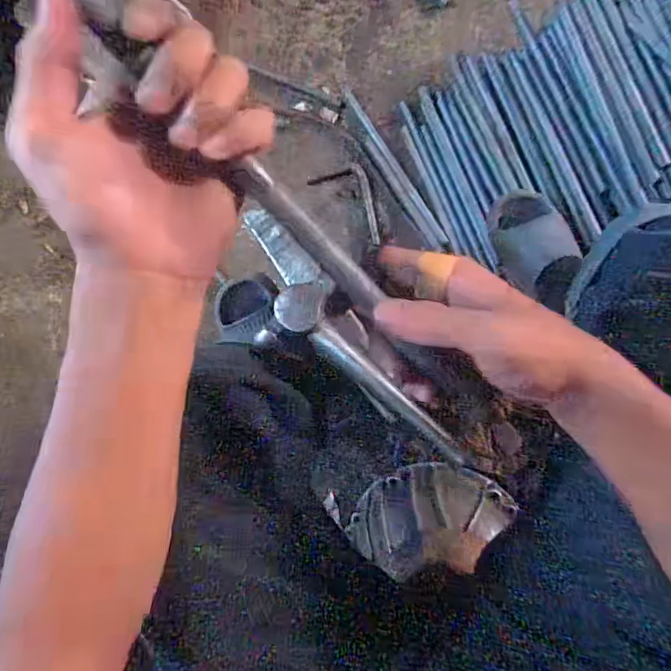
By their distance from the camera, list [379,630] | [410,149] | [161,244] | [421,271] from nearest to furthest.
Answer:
[161,244]
[421,271]
[379,630]
[410,149]

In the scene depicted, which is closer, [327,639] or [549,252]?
[327,639]

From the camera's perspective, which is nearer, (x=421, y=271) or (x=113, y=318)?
(x=113, y=318)

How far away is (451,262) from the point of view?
10.39 inches

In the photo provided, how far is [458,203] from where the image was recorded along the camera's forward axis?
2.766ft

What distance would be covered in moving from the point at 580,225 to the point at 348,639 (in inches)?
26.02

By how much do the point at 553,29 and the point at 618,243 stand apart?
0.42m

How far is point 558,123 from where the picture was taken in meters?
0.79

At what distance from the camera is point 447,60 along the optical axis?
2.808ft

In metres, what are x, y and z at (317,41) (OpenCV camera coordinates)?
(-0.033, -0.553, 0.938)

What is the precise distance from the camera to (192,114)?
220mm

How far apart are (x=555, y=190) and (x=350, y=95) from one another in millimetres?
402

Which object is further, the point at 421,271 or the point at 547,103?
the point at 547,103

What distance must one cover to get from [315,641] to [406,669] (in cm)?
7.2

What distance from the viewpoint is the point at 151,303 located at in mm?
240

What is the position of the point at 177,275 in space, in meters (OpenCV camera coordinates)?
(-0.077, -0.029, 0.242)

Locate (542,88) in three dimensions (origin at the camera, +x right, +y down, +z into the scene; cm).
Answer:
(33.1, -39.6, 79.9)

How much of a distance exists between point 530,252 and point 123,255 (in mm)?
664

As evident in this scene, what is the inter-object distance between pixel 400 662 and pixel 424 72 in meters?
0.86

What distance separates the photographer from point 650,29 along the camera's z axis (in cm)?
74.8

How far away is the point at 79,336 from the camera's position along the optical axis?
0.24 m

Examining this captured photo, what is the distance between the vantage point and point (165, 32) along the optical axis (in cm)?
21.4

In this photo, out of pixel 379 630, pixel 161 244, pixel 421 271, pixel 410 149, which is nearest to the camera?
pixel 161 244
